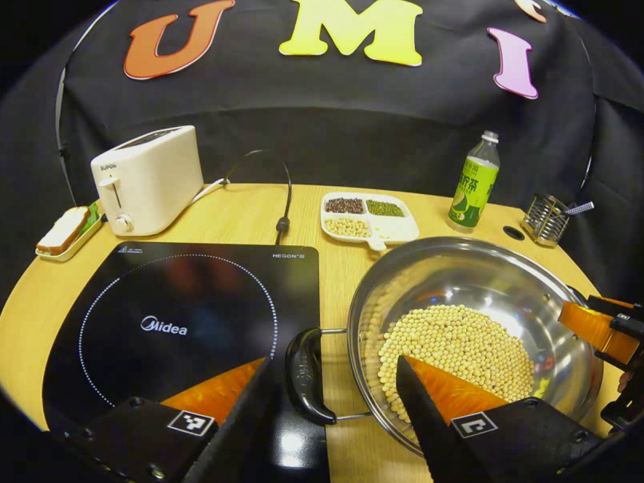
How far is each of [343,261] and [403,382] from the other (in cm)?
22.2

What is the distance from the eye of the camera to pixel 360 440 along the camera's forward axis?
137mm

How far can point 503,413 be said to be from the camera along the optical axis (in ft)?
0.18

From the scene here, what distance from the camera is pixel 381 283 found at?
217mm

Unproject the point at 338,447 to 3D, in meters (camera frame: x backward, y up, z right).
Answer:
(-0.132, -0.176, 0.008)

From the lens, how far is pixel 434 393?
0.295ft

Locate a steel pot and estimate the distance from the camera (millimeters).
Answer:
(473,274), 252 millimeters

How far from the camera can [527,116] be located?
0.48 m

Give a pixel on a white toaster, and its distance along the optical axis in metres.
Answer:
(150, 179), 0.318 metres

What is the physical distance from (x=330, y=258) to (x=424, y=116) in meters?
0.47

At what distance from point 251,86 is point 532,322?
728 millimetres

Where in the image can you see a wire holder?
[545,219]

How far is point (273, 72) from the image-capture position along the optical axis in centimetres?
46.6

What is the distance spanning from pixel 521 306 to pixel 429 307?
122 mm

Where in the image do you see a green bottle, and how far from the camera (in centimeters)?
(473, 183), 35.9 centimeters

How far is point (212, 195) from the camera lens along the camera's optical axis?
0.51 meters

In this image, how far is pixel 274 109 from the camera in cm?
52.5

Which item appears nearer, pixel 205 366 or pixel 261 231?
pixel 205 366

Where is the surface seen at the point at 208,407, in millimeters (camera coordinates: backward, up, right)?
(-79, -79, -51)

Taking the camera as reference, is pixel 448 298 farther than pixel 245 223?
No

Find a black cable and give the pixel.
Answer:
(283,224)

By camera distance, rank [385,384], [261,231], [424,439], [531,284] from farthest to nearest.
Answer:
[261,231] → [531,284] → [385,384] → [424,439]

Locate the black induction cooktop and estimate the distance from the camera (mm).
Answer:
(178, 330), 177 mm
